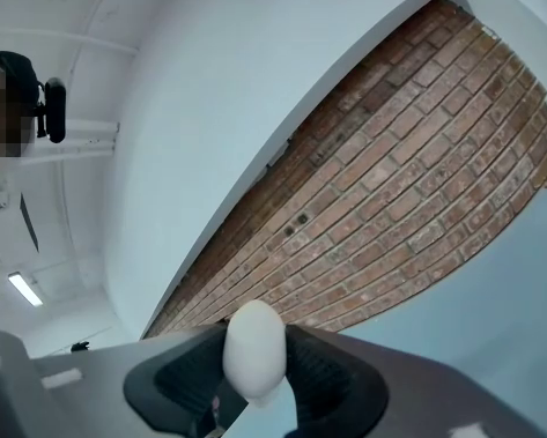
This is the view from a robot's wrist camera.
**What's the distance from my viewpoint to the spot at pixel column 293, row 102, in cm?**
44.2 cm

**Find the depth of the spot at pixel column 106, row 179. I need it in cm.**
135.2 cm

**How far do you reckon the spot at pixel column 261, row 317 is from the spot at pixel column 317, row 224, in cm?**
52.8 cm

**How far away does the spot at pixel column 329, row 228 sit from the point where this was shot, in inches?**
22.7 in

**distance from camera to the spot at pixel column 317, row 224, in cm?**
59.4 cm

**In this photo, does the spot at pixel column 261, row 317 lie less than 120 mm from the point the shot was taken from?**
yes

